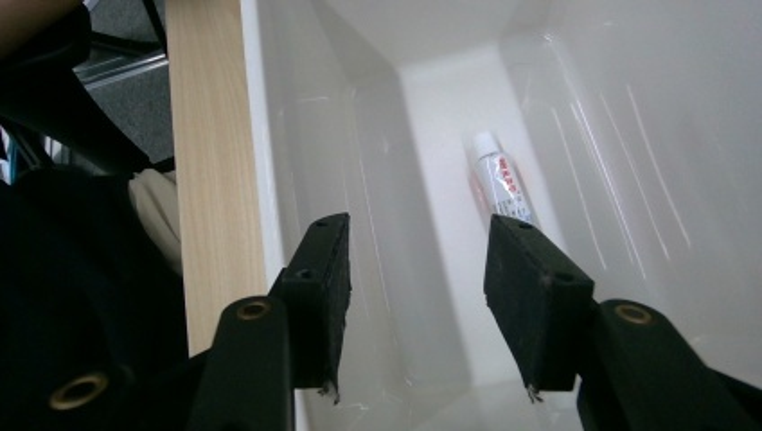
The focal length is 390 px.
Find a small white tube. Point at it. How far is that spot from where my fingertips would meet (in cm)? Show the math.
Where the fingertips would meet: pixel (411, 245), depth ~ 11.2 cm
Small white tube: pixel (496, 173), depth ~ 24.4 cm
Ahead = object depth - fingertip depth = 24.4 - 11.2 = 13.2 cm
Right of the fingertips ~ 6.5 cm
Down from the fingertips ~ -3.5 cm
Straight-line distance = sqrt(ahead**2 + right**2 + down**2) = sqrt(13.2**2 + 6.5**2 + (-3.5)**2) = 15.1 cm
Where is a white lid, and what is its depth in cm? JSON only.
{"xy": [486, 146], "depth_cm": 25.6}
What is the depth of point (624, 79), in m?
0.23
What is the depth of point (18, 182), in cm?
39.1
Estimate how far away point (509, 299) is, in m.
0.09
